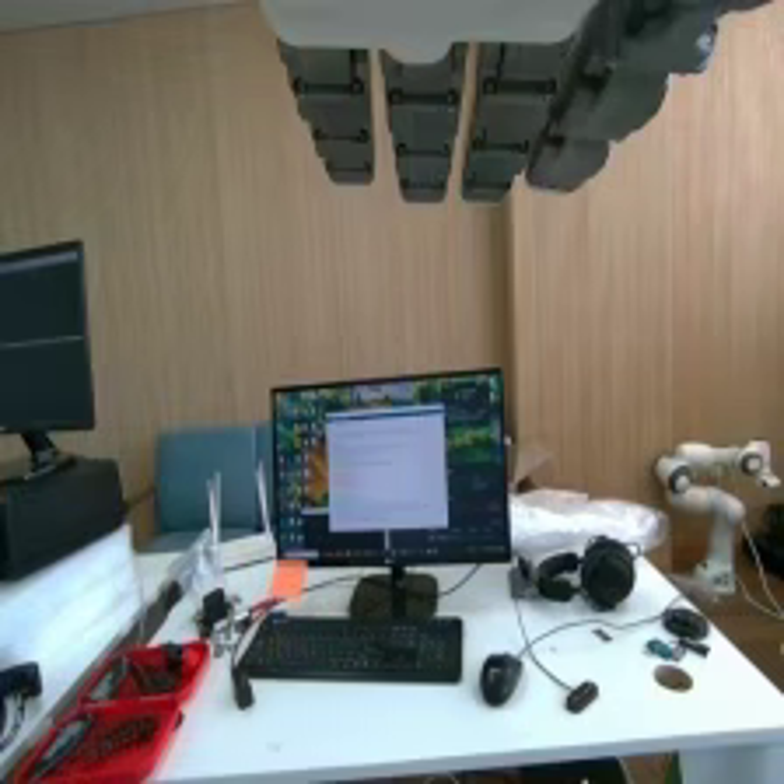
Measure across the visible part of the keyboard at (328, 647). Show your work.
Physical size ≈ 43.2 cm
Edges: (250, 646), (460, 650)
Apparent size = √((460 − 250)² + (650 − 646)²) = 210 px
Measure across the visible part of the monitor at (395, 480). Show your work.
Physical size ≈ 53.9 cm
Edges: (273, 486), (504, 475)
Apparent size = √((504 − 273)² + (486 − 475)²) = 231 px
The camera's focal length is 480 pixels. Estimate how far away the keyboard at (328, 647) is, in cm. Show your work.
Depth = focal length × physical size / apparent size = 480 × 43.2 / 210 = 98.7 cm
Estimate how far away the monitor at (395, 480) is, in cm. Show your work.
Depth = focal length × physical size / apparent size = 480 × 53.9 / 231 = 112.0 cm
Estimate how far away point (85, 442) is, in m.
2.763
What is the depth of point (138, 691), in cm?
90.3
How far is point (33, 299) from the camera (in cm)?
112.7
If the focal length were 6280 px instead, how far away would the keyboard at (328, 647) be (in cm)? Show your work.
Depth = focal length × physical size / apparent size = 6280 × 43.2 / 210 = 1291.9 cm
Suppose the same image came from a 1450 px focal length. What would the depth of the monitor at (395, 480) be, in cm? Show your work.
Depth = focal length × physical size / apparent size = 1450 × 53.9 / 231 = 338.3 cm
